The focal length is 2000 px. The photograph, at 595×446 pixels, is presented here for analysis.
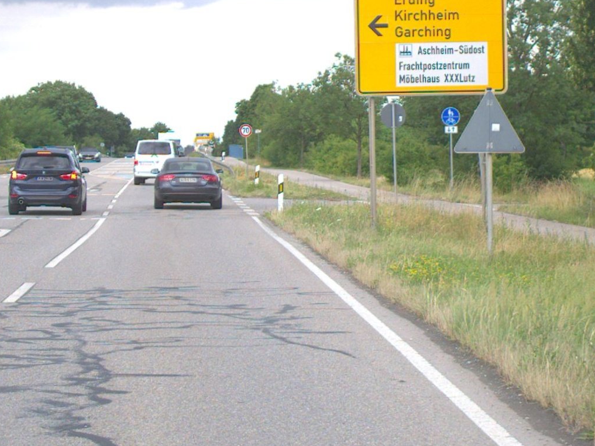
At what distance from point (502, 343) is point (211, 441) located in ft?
14.2

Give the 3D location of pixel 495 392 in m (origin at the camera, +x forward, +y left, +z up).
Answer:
(12.68, -1.25, -1.06)

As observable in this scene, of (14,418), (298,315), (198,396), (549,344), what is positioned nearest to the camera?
(14,418)

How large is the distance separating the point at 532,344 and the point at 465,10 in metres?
21.0

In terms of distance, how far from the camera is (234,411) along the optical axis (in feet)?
38.3

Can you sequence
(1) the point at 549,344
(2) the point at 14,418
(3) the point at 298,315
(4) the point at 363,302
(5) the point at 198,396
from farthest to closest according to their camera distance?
(4) the point at 363,302, (3) the point at 298,315, (1) the point at 549,344, (5) the point at 198,396, (2) the point at 14,418

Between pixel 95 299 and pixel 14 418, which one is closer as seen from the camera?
pixel 14 418

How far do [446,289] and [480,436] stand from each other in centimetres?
777

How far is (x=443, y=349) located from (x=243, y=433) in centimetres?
469

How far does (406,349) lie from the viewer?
15.4 meters

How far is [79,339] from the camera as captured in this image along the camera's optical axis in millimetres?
16039

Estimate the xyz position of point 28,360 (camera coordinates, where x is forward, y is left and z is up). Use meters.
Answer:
(14.43, 1.94, -0.99)

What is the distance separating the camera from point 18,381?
43.2 ft

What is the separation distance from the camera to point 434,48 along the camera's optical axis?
3444cm

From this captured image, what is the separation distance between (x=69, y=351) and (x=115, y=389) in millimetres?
2412

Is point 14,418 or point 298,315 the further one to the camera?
point 298,315

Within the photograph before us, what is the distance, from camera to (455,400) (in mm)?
12293

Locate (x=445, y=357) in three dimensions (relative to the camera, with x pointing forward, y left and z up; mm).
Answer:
(14788, -1084, -981)

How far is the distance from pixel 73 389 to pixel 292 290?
9.01 metres

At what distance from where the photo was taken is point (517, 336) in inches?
560

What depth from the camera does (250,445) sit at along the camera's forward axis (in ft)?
34.1

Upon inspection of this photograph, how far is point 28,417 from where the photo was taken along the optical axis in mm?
11330
